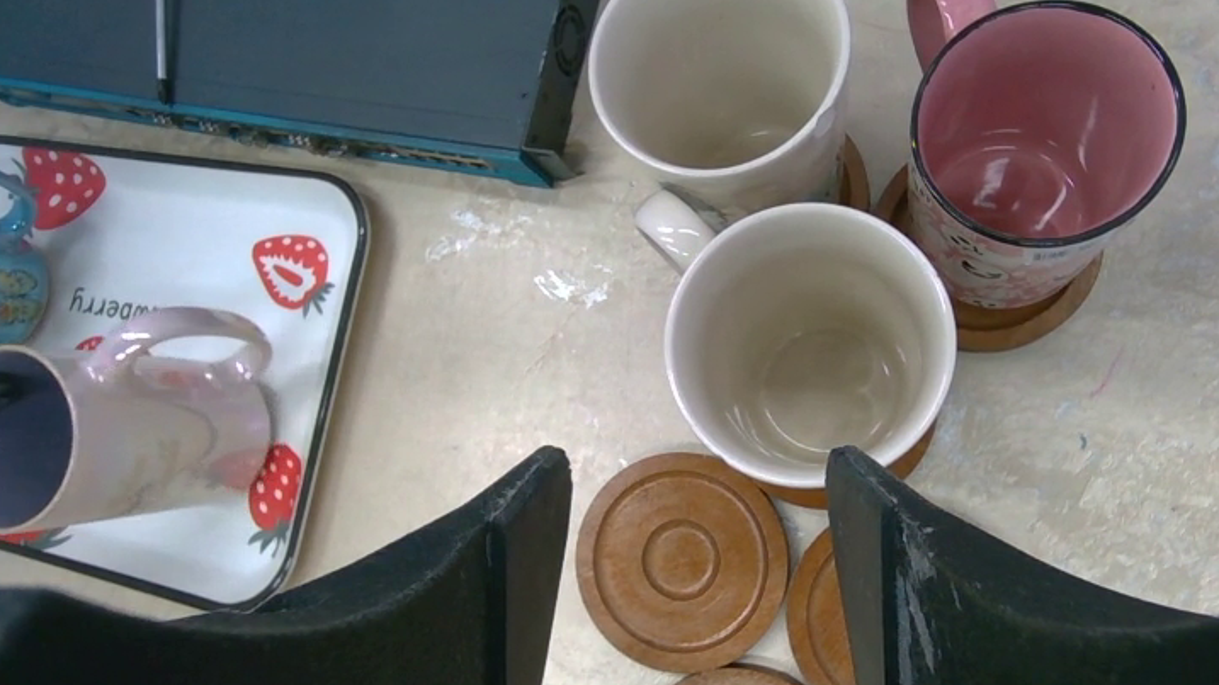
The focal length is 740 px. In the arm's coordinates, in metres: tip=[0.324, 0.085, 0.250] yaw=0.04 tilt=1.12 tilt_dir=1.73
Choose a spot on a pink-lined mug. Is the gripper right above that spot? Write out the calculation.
Pink-lined mug: pixel (1049, 107)
Going straight down, the gripper lands at: (768, 485)
Offset right in the image ≈ 0.109 m
Offset up in the image ≈ 0.158 m
Image right, in the arm's axes = (cos(yaw), sin(yaw)) = (cos(0.04), sin(0.04)) = (0.999, 0.040)
Image up, in the arm's axes = (-sin(yaw), cos(yaw)) = (-0.040, 0.999)
Move = offset right · image right + offset up · image up = 0.109 · (0.999, 0.040) + 0.158 · (-0.040, 0.999) = (0.103, 0.162) m
Target = tip + move = (0.324, 0.085) + (0.103, 0.162) = (0.427, 0.247) m
Length of the move = √(0.103² + 0.162²) = 0.192 m
Lined up (within 0.02 m)? 0.192 ≥ 0.02, so no
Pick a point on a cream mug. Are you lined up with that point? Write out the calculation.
Cream mug: pixel (810, 349)
Going straight down, the gripper lands at: (768, 485)
Offset right in the image ≈ 0.001 m
Offset up in the image ≈ 0.076 m
Image right, in the arm's axes = (cos(yaw), sin(yaw)) = (cos(0.04), sin(0.04)) = (0.999, 0.040)
Image up, in the arm's axes = (-sin(yaw), cos(yaw)) = (-0.040, 0.999)
Move = offset right · image right + offset up · image up = 0.001 · (0.999, 0.040) + 0.076 · (-0.040, 0.999) = (-0.002, 0.076) m
Target = tip + move = (0.324, 0.085) + (-0.002, 0.076) = (0.322, 0.161) m
Length of the move = √((-0.002)² + 0.076²) = 0.076 m
Lined up (within 0.02 m)? 0.076 ≥ 0.02, so no
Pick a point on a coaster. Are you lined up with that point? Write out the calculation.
Coaster: pixel (684, 556)
Going straight down, the gripper lands at: (768, 485)
Offset right in the image ≈ -0.067 m
Offset up in the image ≈ -0.025 m
Image right, in the arm's axes = (cos(yaw), sin(yaw)) = (cos(0.04), sin(0.04)) = (0.999, 0.040)
Image up, in the arm's axes = (-sin(yaw), cos(yaw)) = (-0.040, 0.999)
Move = offset right · image right + offset up · image up = -0.067 · (0.999, 0.040) + (-0.025) · (-0.040, 0.999) = (-0.066, -0.028) m
Target = tip + move = (0.324, 0.085) + (-0.066, -0.028) = (0.258, 0.057) m
Length of the move = √((-0.066)² + (-0.028)²) = 0.072 m
Lined up (within 0.02 m)? 0.072 ≥ 0.02, so no
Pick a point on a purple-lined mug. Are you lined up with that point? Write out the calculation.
Purple-lined mug: pixel (107, 425)
Going straight down, the gripper lands at: (768, 485)
Offset right in the image ≈ -0.325 m
Offset up in the image ≈ 0.037 m
Image right, in the arm's axes = (cos(yaw), sin(yaw)) = (cos(0.04), sin(0.04)) = (0.999, 0.040)
Image up, in the arm's axes = (-sin(yaw), cos(yaw)) = (-0.040, 0.999)
Move = offset right · image right + offset up · image up = -0.325 · (0.999, 0.040) + 0.037 · (-0.040, 0.999) = (-0.326, 0.024) m
Target = tip + move = (0.324, 0.085) + (-0.326, 0.024) = (-0.002, 0.109) m
Length of the move = √((-0.326)² + 0.024²) = 0.327 m
Lined up (within 0.02 m)? 0.327 ≥ 0.02, so no
